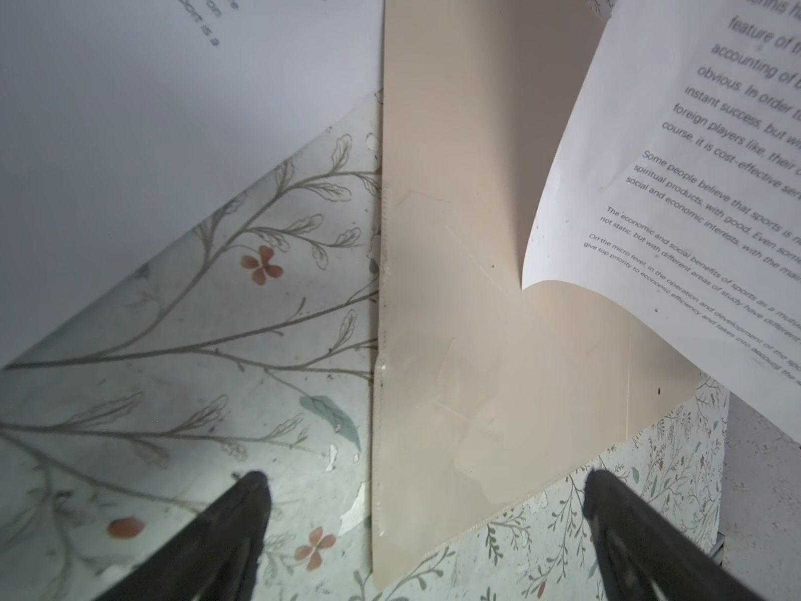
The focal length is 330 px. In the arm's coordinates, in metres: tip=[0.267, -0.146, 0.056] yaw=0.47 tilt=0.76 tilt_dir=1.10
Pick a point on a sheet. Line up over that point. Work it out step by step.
Sheet: pixel (742, 207)
Where the gripper would land: (348, 428)
Error right in the picture ≈ 0.131 m
Error up in the picture ≈ 0.083 m
Picture right, in the arm's axes = (cos(yaw), sin(yaw)) = (cos(0.47), sin(0.47)) = (0.892, 0.453)
Picture up, in the arm's axes = (-sin(yaw), cos(yaw)) = (-0.453, 0.892)
Move = error right × picture right + error up × picture up = 0.131 × (0.892, 0.453) + 0.083 × (-0.453, 0.892) = (0.079, 0.133) m
Target = tip + move = (0.267, -0.146) + (0.079, 0.133) = (0.346, -0.013) m
Length of the move = √(0.079² + 0.133²) = 0.155 m
Lined up already (within 0.02 m)? 0.155 ≥ 0.02, so no
